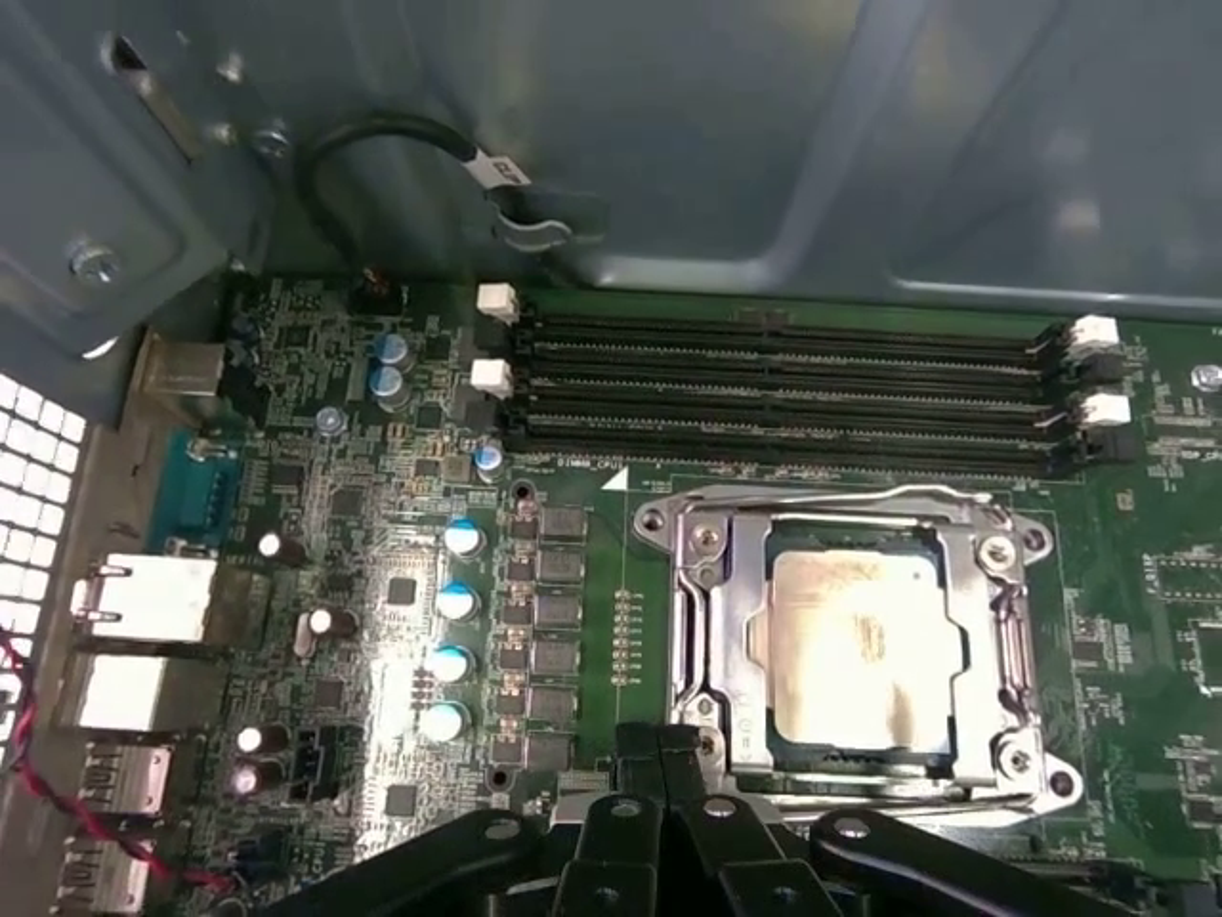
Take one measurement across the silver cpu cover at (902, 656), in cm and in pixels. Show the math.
True size ≈ 8.2 cm
Endpoints: (673, 656), (1030, 656)
Apparent size = 1030 - 673 = 357 px
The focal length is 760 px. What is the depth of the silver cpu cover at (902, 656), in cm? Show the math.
Distance = focal length × true size / apparent size = 760 × 8.2 / 357 = 17.5 cm
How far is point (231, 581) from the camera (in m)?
0.160
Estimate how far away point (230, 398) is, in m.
0.173
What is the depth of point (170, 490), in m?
0.174
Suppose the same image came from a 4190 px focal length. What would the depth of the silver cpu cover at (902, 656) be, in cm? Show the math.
Distance = focal length × true size / apparent size = 4190 × 8.2 / 357 = 96.2 cm
